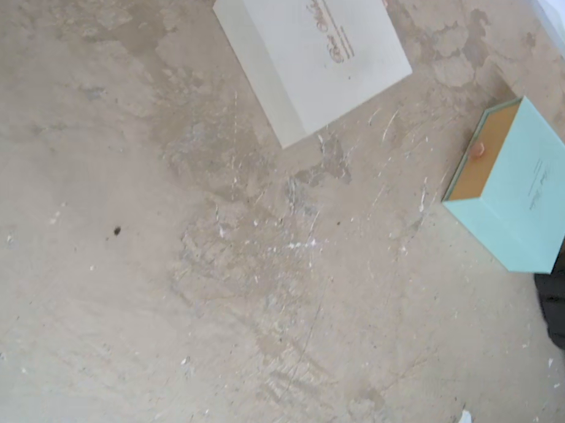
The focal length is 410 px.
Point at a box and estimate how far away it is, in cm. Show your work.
Pixel: (298, 7)
Endpoints: (242, 67), (382, 4)
Size in the image = sqrt((382 - 242)**2 + (67 - 4)**2) = 154 px
Physical size ~ 9.7 cm
Distance = focal length * physical size / size in the image = 410 * 9.7 / 154 = 25.8 cm
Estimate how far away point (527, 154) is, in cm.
31.3
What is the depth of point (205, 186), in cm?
24.7
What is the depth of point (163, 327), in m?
0.23
